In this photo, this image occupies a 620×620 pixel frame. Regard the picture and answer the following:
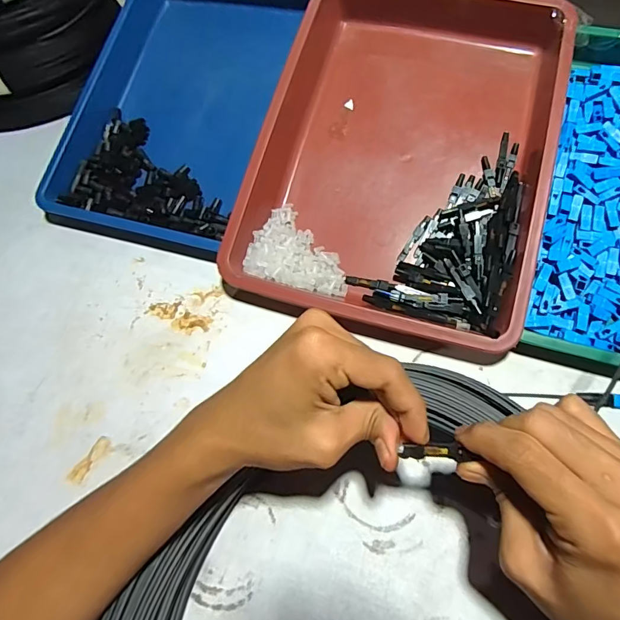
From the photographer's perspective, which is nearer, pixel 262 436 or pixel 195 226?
pixel 262 436

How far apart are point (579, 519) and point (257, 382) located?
158mm

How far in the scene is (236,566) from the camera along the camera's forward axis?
326 millimetres

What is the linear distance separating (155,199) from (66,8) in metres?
0.27

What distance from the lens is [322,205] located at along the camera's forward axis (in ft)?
1.44

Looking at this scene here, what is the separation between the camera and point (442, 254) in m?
0.39

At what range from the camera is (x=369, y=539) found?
0.32 m

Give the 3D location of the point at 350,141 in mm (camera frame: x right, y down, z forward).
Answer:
(44, -181, 441)

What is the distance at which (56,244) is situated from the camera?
0.49 m

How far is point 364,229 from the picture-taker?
42.5 centimetres

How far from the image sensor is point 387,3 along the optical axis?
0.42 meters

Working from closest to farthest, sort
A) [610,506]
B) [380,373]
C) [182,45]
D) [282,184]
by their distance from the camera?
[610,506] < [380,373] < [282,184] < [182,45]

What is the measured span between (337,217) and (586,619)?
0.34m

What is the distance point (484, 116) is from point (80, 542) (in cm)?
45.0

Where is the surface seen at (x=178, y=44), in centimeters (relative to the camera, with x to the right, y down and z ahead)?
(-14.9, -30.9, 49.0)

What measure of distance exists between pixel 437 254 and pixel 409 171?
0.10m

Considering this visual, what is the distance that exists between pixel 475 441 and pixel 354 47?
1.382 feet

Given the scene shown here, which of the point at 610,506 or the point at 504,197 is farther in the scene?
the point at 504,197

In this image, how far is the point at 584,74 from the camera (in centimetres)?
38.3

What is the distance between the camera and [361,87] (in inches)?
17.39

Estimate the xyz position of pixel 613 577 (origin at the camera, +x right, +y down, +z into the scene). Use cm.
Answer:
(12.4, 10.6, 18.0)

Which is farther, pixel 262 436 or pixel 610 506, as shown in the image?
pixel 262 436

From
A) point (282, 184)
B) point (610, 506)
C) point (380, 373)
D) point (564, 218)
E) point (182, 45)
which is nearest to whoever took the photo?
point (610, 506)
